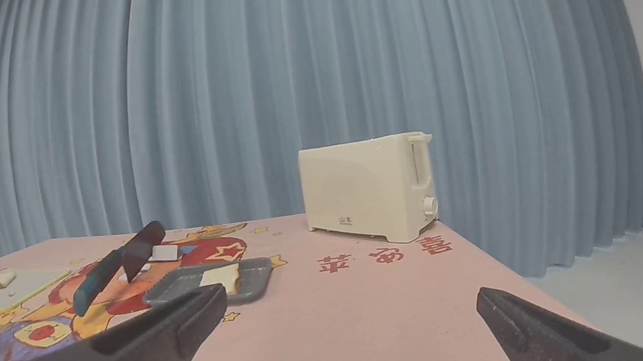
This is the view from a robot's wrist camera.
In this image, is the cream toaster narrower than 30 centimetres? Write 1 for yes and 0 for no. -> 1
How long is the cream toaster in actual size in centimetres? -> 23.8
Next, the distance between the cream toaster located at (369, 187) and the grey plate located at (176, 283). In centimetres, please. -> 31.5
